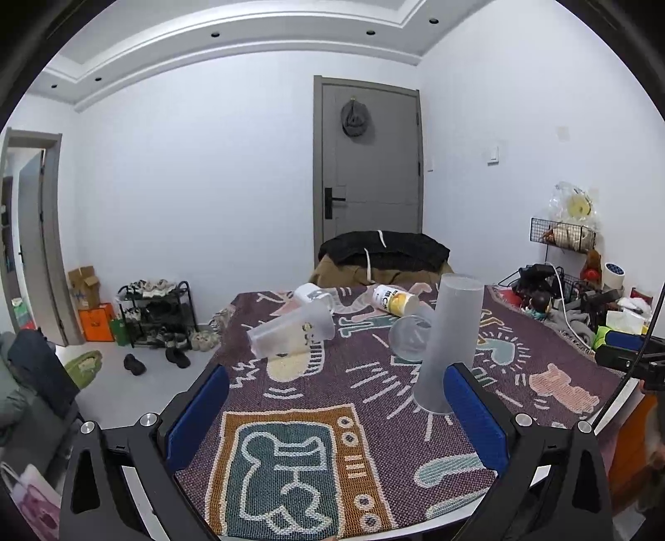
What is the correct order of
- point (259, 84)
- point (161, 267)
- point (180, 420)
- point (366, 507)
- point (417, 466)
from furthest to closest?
point (161, 267) > point (259, 84) > point (417, 466) > point (366, 507) > point (180, 420)

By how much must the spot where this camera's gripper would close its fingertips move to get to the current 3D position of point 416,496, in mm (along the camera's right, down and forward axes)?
(84, 179, 59)

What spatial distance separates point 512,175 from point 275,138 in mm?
1564

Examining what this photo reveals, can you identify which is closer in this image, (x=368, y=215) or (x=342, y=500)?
(x=342, y=500)

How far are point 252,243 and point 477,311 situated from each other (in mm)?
1773

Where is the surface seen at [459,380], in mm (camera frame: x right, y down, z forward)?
(53, 39, 95)

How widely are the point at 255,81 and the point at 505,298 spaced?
83.38 inches

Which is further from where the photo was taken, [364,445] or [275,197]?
[275,197]

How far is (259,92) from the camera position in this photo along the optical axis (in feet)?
4.766

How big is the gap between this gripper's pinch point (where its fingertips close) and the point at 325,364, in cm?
31.9

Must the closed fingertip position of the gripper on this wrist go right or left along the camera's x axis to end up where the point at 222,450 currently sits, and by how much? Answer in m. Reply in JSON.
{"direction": "left", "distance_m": 0.134}

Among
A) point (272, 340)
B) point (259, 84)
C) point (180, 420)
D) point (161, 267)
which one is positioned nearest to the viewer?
point (180, 420)

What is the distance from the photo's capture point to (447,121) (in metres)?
1.377

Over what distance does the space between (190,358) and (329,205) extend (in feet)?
5.042

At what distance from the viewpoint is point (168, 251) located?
1.696 m

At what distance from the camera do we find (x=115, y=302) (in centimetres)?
154.9

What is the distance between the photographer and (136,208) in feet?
5.018

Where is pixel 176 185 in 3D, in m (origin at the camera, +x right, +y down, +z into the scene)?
(-1.203, -0.783, 1.560)

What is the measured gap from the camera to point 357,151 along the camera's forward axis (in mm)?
1732

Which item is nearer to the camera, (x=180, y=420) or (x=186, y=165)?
(x=180, y=420)

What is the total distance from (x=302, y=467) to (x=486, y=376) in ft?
1.091

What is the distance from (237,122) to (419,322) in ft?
6.223

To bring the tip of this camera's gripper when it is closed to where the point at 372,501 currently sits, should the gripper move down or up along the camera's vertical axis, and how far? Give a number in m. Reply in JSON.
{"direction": "down", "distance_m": 0.178}

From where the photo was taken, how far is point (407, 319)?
0.426 m

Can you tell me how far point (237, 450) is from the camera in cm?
24.6

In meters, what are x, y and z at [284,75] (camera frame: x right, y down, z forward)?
(-0.384, -1.639, 1.438)

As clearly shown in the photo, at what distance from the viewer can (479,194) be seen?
1243 millimetres
